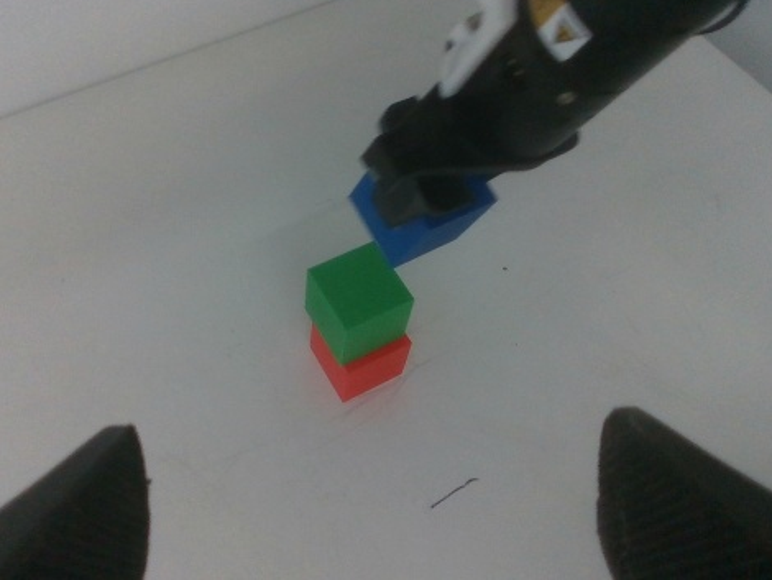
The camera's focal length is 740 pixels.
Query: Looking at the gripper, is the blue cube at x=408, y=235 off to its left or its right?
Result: right
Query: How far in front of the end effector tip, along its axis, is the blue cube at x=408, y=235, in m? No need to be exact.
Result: approx. 0.25 metres
